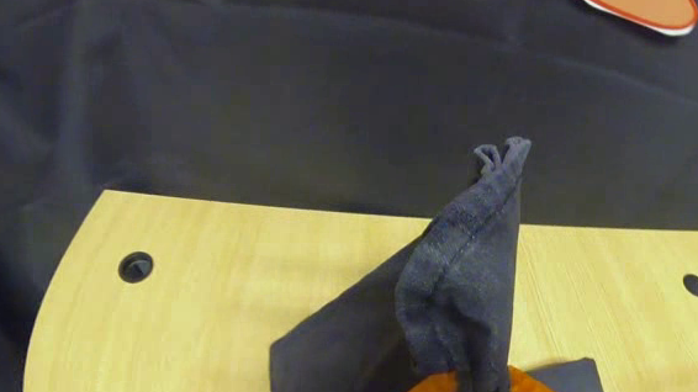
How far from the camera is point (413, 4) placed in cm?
35.1

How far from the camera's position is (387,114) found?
45.7cm

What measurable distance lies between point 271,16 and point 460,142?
0.29 metres

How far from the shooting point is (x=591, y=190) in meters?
0.49

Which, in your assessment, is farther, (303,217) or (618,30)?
(303,217)

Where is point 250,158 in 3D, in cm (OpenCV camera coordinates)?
(-14.2, -5.9, 54.8)

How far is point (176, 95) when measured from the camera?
0.49 meters

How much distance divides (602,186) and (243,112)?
1.686ft

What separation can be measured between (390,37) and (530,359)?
47.9 cm

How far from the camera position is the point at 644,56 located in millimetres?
317

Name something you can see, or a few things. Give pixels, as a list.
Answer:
- table (165, 366)

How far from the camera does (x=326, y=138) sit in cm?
50.0

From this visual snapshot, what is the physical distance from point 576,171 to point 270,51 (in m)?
0.44

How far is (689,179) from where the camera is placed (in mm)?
414

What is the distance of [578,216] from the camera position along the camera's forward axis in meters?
0.54

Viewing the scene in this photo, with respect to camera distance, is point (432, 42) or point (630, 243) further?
point (630, 243)

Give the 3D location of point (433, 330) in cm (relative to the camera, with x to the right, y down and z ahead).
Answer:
(2.7, 5.4, 13.0)
